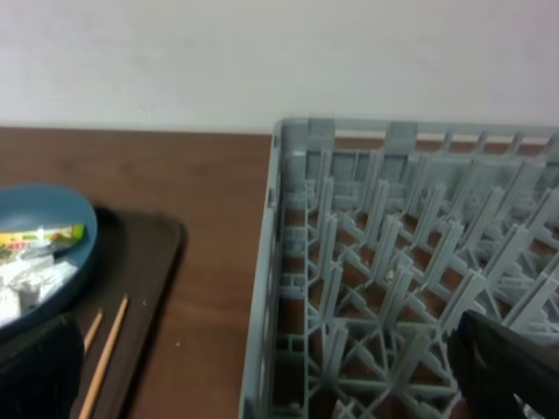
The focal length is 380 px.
The distance of the surface at (553, 395) from the surface at (57, 391) is about 0.10 m.
The depth of the surface at (553, 395) is 0.06 m.
Between the surface at (157, 279) and the surface at (128, 94), the one that comes first in depth is the surface at (157, 279).
Along the camera's viewing axis, the surface at (57, 391) is 0.08 m out.
The actual distance between the surface at (240, 369) and the surface at (157, 279) is close to 0.13 m.
Seen from the camera, the surface at (213, 320) lies at a depth of 0.35 m.
The surface at (340, 319) has a depth from the camera of 0.34 m.
Measured from the camera, the surface at (240, 369) is 0.32 m away.
